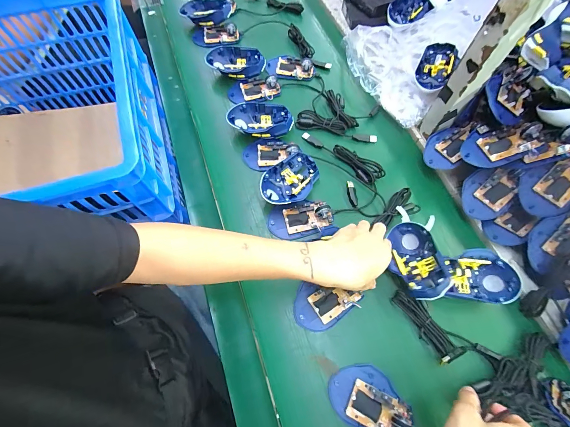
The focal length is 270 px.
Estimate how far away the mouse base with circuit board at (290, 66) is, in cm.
60.5
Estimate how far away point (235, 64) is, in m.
0.577
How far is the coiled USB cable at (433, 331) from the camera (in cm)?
39.7
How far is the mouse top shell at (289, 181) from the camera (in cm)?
47.5
